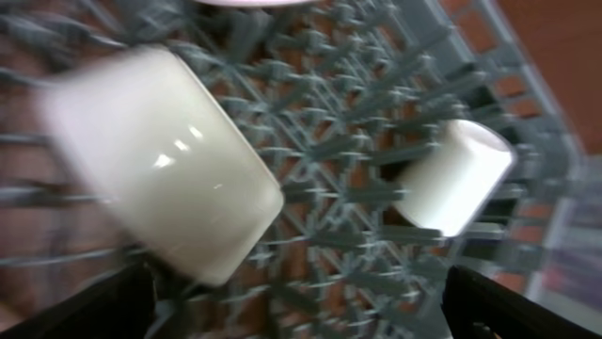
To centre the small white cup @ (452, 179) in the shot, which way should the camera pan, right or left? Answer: Right.
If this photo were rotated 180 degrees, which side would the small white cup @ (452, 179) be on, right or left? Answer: Left.
